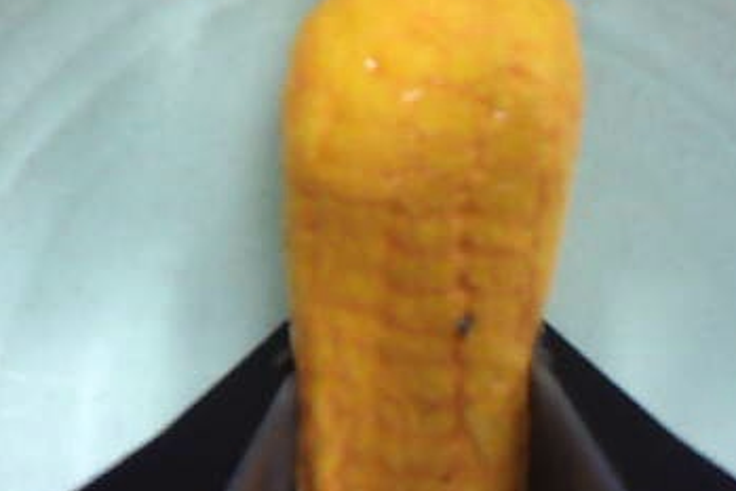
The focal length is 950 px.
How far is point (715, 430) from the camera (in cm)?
16.0
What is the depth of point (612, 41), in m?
0.148
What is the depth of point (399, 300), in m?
0.111
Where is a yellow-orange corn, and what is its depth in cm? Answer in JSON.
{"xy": [435, 79], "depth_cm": 11.1}
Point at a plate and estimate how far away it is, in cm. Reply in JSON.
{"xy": [5, 230], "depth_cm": 14.1}
